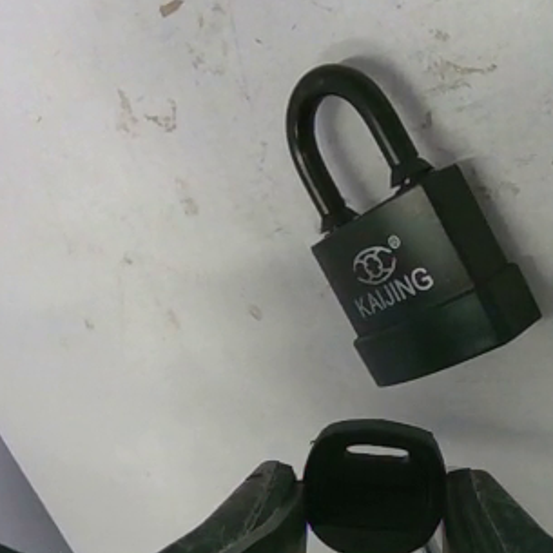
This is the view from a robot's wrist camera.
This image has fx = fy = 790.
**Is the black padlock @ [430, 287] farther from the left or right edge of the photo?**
left

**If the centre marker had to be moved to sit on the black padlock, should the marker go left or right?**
right

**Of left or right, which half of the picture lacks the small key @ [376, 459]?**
left

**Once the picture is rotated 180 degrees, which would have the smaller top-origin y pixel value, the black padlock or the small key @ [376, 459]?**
the small key

